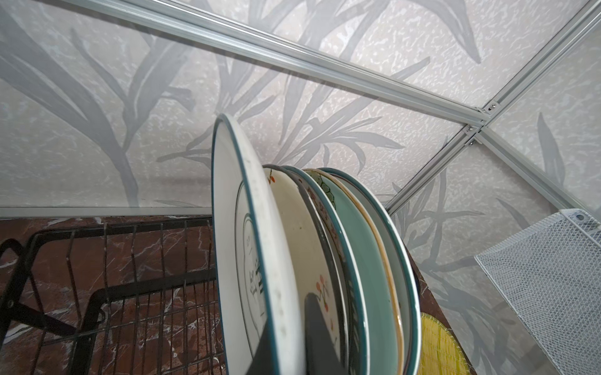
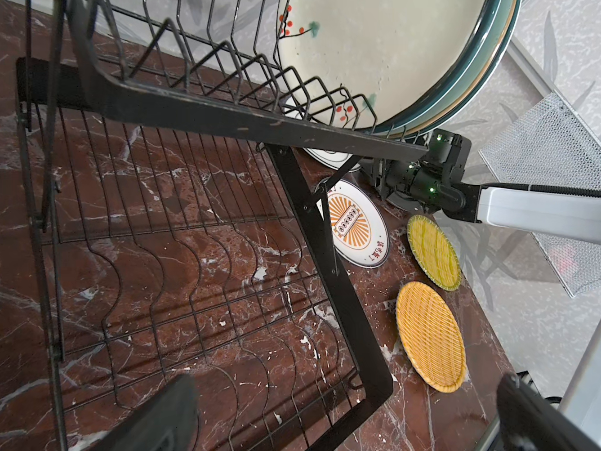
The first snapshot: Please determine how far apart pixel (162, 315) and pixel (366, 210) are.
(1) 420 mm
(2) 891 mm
(1) 420 mm
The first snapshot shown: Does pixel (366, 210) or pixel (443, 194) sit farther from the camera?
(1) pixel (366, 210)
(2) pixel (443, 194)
(2) pixel (443, 194)
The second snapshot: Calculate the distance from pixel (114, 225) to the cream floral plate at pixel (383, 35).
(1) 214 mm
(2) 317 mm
(2) 317 mm
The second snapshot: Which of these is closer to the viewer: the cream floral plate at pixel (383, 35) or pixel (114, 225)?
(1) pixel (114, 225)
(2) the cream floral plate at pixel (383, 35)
(2) the cream floral plate at pixel (383, 35)
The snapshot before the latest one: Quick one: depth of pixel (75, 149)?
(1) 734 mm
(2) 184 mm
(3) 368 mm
(3) 368 mm
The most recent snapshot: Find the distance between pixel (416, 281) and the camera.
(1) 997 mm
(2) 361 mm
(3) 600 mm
(3) 600 mm
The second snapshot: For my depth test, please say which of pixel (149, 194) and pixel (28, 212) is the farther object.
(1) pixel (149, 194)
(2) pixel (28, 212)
(1) pixel (149, 194)
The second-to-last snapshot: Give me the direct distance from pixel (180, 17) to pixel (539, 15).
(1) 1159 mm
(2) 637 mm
(2) 637 mm
